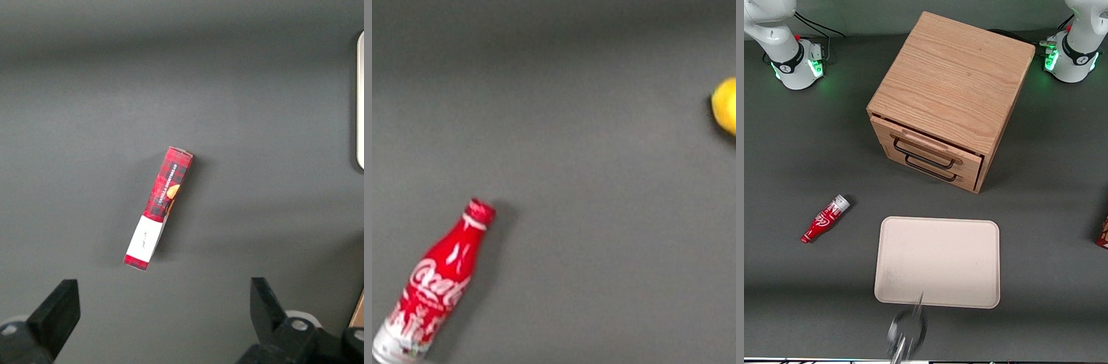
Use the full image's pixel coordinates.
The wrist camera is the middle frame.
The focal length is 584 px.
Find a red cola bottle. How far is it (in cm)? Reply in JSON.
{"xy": [437, 287], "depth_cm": 56.6}
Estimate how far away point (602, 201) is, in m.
0.589
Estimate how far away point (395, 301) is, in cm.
61.2
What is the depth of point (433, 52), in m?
0.589
